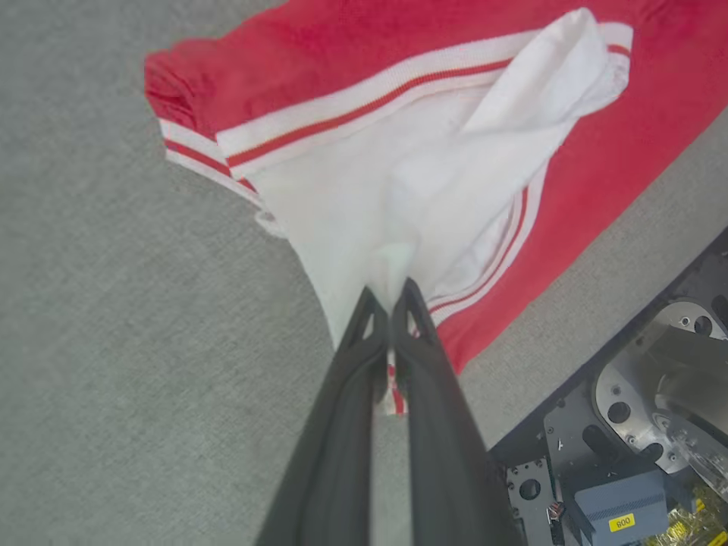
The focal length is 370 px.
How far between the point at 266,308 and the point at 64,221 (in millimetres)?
94

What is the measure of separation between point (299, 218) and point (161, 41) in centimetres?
9.8

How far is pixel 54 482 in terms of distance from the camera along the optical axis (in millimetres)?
187

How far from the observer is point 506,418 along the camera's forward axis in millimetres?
202

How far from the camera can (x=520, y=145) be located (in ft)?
0.496

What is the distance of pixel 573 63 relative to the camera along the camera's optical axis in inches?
5.97

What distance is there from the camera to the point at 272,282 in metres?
0.177

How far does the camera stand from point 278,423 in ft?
0.614

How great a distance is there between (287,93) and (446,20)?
0.263ft

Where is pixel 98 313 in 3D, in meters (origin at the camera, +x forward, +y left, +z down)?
(0.176, 0.117, 0.018)

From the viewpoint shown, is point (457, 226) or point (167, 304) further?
point (167, 304)

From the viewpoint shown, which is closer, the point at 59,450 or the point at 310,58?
the point at 310,58

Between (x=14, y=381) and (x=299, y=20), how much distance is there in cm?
20.7

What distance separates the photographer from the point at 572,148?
0.171 metres

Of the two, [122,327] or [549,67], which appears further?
[122,327]

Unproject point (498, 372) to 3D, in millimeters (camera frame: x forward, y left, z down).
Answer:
(195, -73, 55)

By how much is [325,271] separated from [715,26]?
0.248 m

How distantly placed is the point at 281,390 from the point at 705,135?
0.270 m

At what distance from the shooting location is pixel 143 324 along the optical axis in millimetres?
177

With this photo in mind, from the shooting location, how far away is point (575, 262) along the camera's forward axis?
18.5 centimetres

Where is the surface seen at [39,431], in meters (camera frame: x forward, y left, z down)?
(0.183, 0.150, 0.074)
